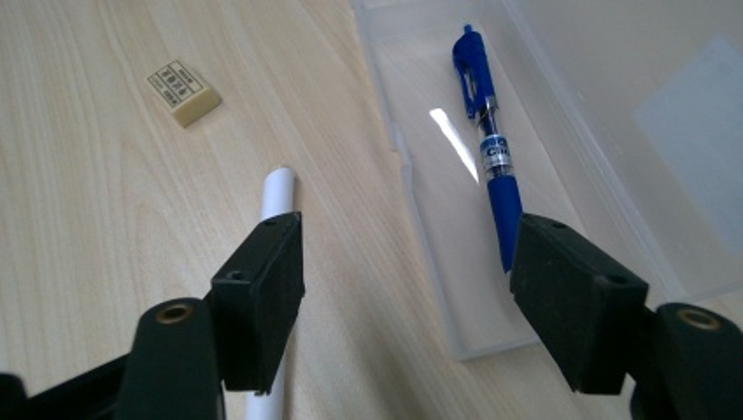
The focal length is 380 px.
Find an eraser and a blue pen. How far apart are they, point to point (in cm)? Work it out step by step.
Eraser: pixel (181, 88), depth ≈ 18.6 cm
Blue pen: pixel (468, 53), depth ≈ 18.6 cm
Gap across the image ≈ 14.2 cm
Depth gap = 18.6 − 18.6 = 0.0 cm
Distance = √(gap across the image² + depth gap²) = √(14.2² + 0.0²) = 14.2 cm
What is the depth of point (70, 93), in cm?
20.7
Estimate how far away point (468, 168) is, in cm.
17.1
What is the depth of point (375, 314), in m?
0.145
